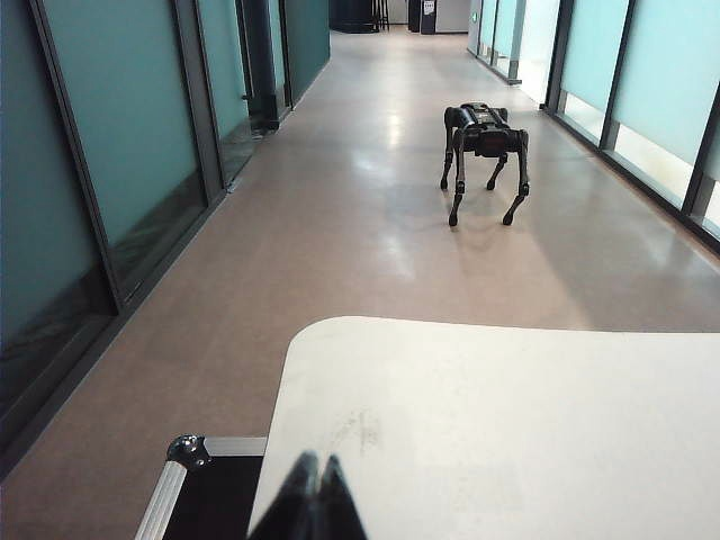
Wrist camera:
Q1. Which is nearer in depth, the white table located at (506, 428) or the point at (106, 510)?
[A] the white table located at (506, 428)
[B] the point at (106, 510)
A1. [A]

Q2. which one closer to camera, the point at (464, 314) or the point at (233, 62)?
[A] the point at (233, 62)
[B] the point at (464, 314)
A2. [B]

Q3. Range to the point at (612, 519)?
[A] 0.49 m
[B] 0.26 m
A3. [B]

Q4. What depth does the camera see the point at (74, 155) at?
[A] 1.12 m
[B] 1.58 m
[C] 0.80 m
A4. [B]

